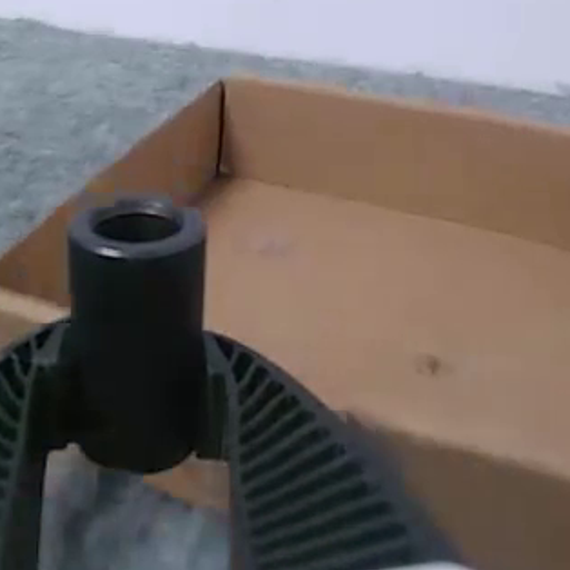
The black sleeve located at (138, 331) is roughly 20 millimetres across.
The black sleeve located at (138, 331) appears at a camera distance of 113 millimetres.
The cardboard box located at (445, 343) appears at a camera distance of 254 millimetres.
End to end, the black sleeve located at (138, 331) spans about 41 millimetres.
